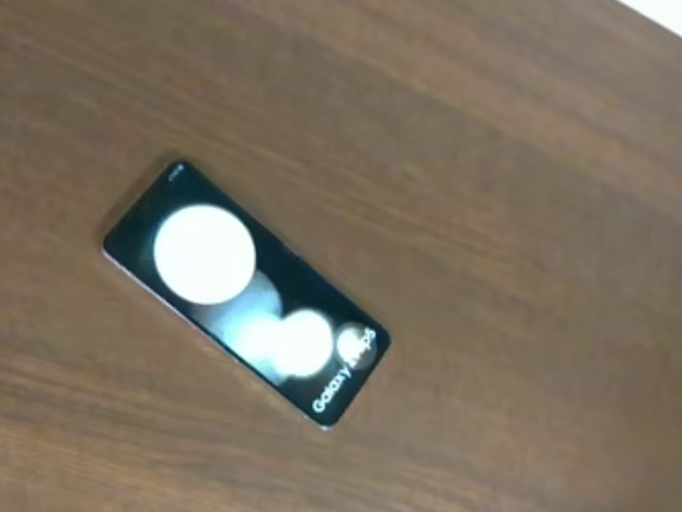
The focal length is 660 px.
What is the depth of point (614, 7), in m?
0.50
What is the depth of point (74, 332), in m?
0.35
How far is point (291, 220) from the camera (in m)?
0.40
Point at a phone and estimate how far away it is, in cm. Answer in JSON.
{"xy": [189, 244], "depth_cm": 36.7}
